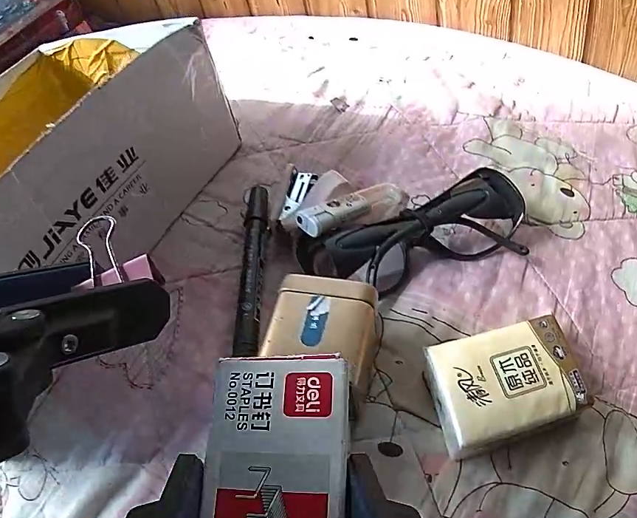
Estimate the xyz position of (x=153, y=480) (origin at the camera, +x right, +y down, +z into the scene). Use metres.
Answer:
(-0.081, 0.108, 0.194)

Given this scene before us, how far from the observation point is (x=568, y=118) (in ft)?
1.21

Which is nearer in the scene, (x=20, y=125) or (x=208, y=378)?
(x=208, y=378)

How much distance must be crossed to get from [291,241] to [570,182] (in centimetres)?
22.0

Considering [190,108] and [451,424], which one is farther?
[190,108]

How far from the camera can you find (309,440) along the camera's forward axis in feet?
0.35

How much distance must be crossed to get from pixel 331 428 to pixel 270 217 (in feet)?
0.70

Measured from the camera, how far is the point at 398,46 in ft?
1.56

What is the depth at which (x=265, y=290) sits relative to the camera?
0.883 feet

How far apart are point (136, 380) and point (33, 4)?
723 mm

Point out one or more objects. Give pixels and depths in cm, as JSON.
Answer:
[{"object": "pink cartoon-print quilt", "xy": [605, 158], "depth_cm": 33.1}, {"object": "small white tube", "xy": [345, 210], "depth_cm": 27.7}, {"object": "small stapler", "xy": [299, 191], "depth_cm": 30.3}, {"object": "black pen", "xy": [250, 285], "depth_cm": 26.3}, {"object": "gold tin", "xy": [318, 321], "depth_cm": 20.3}]

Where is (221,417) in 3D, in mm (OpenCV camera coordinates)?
(-25, 41, 112)

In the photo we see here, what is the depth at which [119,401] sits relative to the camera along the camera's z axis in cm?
22.7

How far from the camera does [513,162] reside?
0.33 m

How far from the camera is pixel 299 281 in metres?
0.22

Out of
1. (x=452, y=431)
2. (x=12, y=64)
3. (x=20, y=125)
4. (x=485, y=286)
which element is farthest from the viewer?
(x=12, y=64)

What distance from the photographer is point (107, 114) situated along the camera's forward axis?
23.9cm

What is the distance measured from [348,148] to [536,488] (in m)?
0.27
